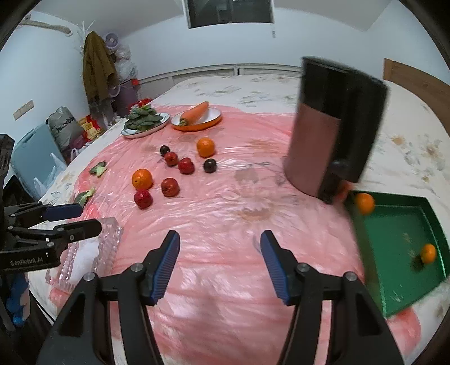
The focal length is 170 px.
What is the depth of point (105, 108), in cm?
151.7
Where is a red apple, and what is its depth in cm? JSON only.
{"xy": [143, 198], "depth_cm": 28.2}
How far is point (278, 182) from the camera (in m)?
0.311
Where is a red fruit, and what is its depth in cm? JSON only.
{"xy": [169, 185], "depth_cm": 29.0}
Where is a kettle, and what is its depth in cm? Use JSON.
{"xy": [341, 102], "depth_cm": 16.8}
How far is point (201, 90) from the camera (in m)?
0.879
